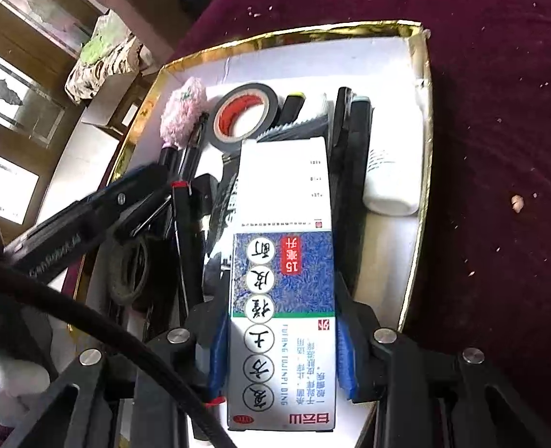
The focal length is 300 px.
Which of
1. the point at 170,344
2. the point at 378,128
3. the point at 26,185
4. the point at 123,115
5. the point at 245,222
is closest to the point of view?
the point at 170,344

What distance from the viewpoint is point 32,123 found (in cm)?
196.8

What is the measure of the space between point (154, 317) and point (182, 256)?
0.178 feet

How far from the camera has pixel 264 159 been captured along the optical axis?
116 millimetres

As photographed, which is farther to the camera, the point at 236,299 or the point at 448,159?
the point at 448,159

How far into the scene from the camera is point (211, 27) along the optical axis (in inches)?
11.65

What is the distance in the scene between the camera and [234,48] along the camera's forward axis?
206 millimetres

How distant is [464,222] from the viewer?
0.447ft

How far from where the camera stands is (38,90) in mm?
1906

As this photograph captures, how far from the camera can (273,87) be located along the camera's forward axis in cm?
21.0

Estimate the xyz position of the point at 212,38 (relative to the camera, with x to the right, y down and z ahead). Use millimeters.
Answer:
(-73, -207, 286)

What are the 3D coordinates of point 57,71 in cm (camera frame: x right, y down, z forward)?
(-208.2, -139.7, 199.3)

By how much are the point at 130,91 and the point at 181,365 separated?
120.4 centimetres

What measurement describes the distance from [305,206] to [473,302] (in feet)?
0.336

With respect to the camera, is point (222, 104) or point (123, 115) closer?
point (222, 104)

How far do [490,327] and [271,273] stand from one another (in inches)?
4.59

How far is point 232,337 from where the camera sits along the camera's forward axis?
9.0 cm

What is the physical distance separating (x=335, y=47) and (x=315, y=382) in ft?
0.623

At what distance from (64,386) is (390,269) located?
5.73 inches

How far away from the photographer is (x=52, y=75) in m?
1.972

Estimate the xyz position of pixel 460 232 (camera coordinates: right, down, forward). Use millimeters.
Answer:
(97, 6, 136)

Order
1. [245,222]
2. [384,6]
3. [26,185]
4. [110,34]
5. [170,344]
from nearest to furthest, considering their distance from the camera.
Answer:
[170,344] < [245,222] < [384,6] < [110,34] < [26,185]

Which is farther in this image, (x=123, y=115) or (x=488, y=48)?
(x=123, y=115)
